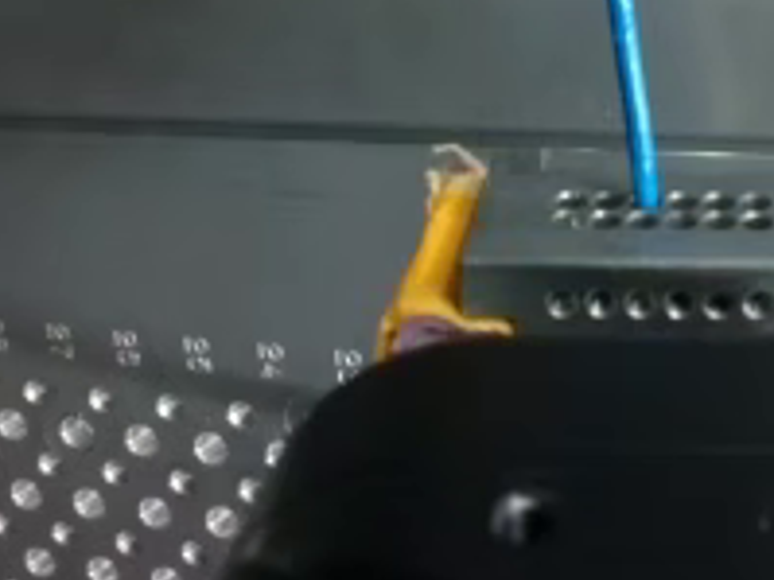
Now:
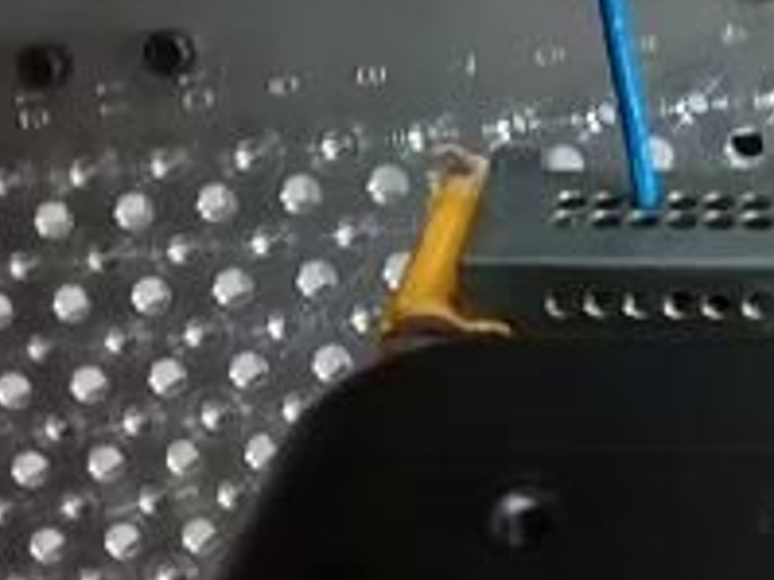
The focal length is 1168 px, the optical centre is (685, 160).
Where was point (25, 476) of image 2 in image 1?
out of view
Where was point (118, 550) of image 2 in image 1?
out of view
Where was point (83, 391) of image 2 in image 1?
out of view
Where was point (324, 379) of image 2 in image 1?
out of view
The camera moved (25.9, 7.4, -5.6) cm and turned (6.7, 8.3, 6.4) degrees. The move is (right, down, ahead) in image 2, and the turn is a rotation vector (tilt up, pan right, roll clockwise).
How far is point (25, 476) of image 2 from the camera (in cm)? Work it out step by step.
Match in image 1: out of view, so can't triangulate
Depth by eye ≈ 29.0 cm
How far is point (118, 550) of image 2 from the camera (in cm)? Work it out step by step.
Match in image 1: out of view, so can't triangulate
Depth by eye ≈ 29.4 cm
